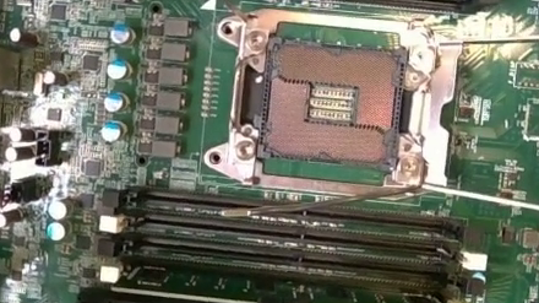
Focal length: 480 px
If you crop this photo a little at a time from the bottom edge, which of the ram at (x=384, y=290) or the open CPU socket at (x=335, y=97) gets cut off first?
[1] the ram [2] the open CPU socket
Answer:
1
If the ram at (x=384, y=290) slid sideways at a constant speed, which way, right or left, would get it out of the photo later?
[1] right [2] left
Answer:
2
